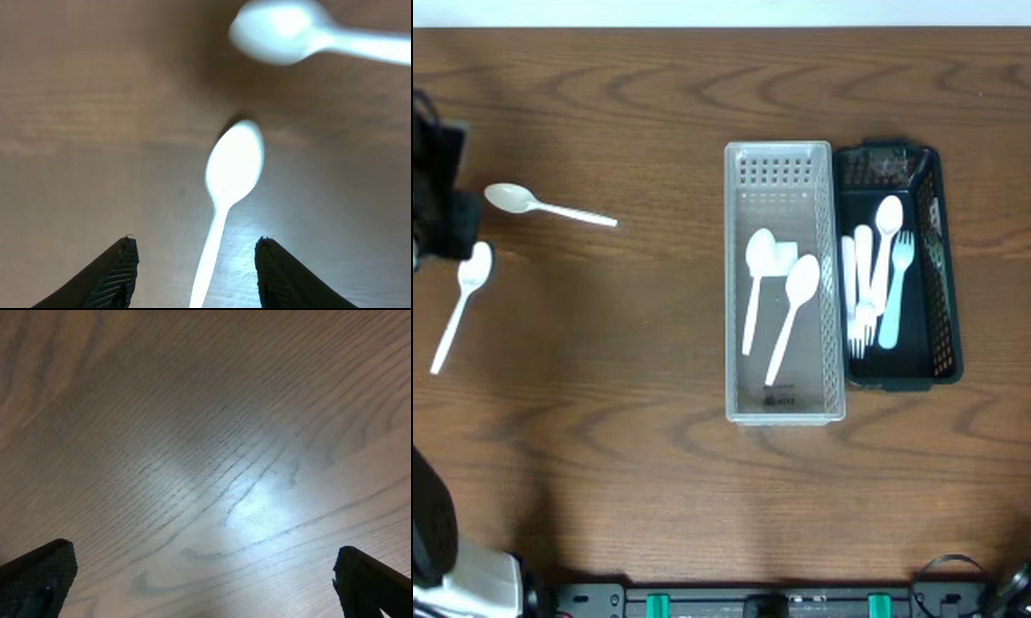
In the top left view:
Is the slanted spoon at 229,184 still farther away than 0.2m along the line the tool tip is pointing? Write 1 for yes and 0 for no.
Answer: 0
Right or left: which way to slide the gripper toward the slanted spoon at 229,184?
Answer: right
